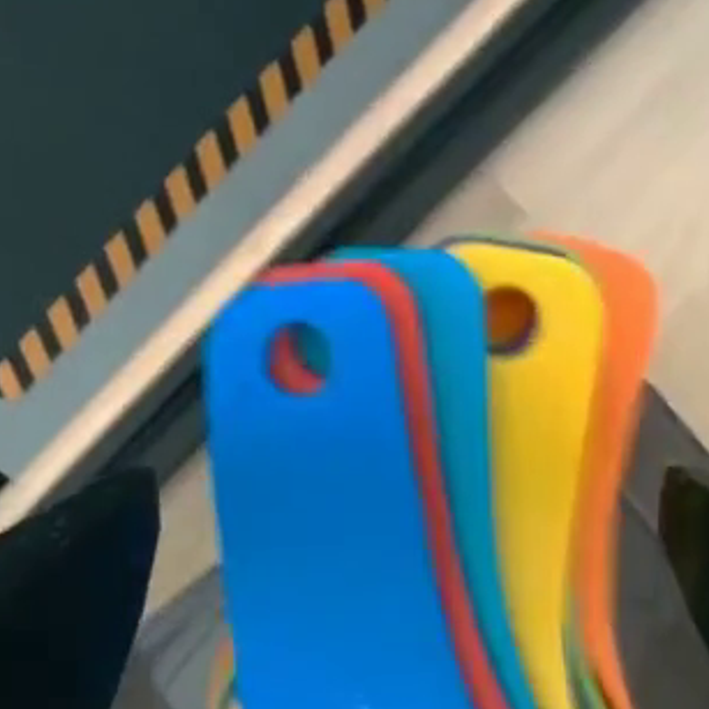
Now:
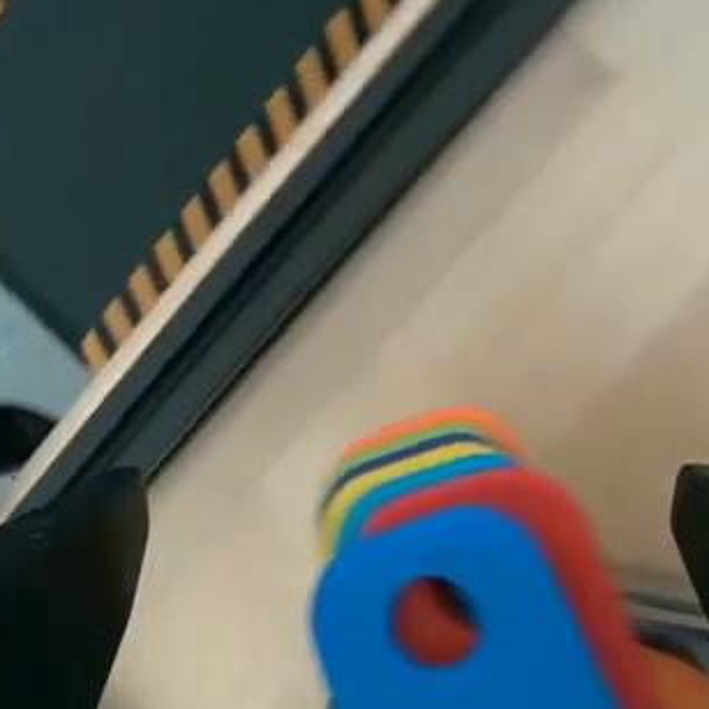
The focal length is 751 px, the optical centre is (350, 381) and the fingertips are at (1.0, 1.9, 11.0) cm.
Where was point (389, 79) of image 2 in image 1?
[358, 185]
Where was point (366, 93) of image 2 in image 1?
[338, 197]
